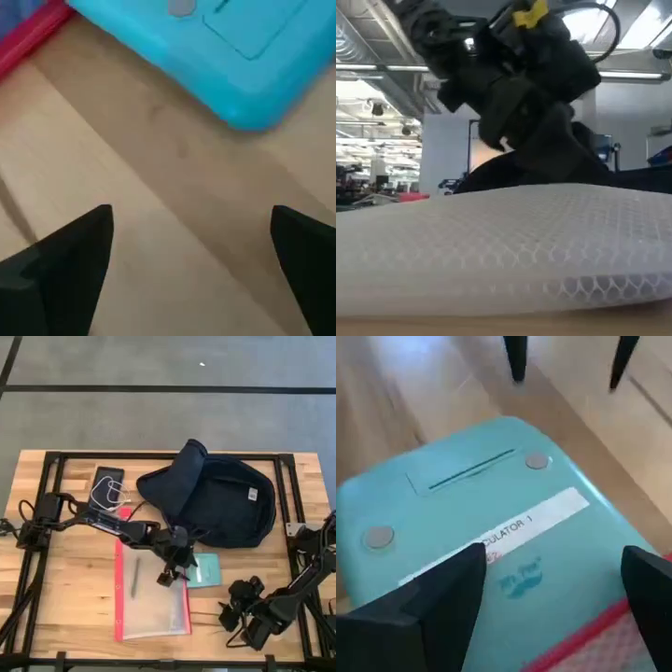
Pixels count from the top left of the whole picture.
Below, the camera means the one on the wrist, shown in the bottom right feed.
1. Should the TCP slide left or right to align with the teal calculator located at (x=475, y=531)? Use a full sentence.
Aligning the TCP with the teal calculator located at (x=475, y=531) requires a shift to the left.
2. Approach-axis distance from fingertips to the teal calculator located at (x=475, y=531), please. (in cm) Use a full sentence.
Counting only the direction the gripper points, the teal calculator located at (x=475, y=531) is ahead of the jaw tips by 2.0 cm.
